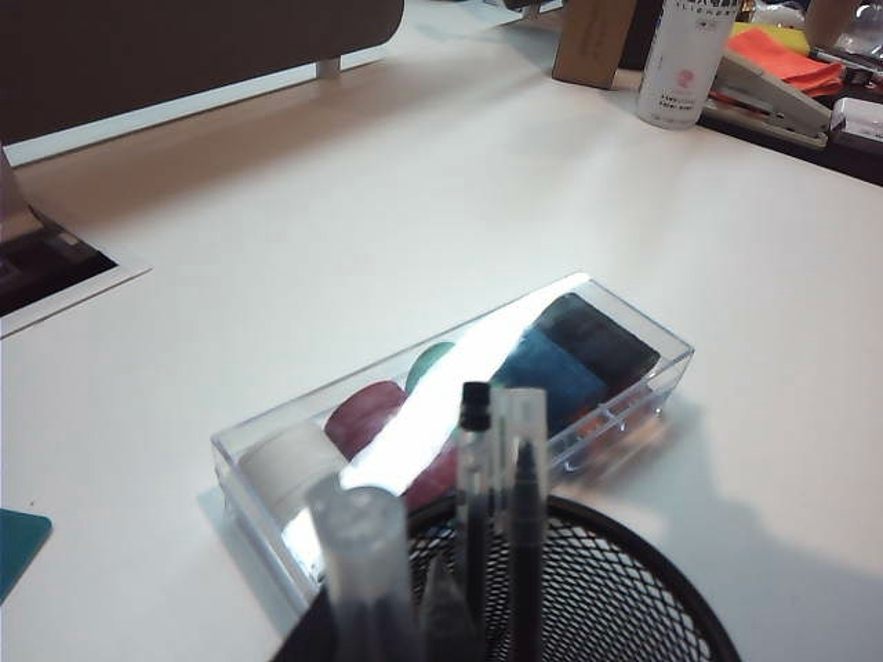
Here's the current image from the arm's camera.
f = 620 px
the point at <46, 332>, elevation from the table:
0.0 centimeters.
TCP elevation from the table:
13.6 centimeters.
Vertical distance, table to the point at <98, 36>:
7.8 centimeters.
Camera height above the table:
22.7 centimeters.
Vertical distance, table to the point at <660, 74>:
4.8 centimeters.
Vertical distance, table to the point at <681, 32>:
8.8 centimeters.
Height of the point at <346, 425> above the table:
3.5 centimeters.
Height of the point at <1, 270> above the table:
0.0 centimeters.
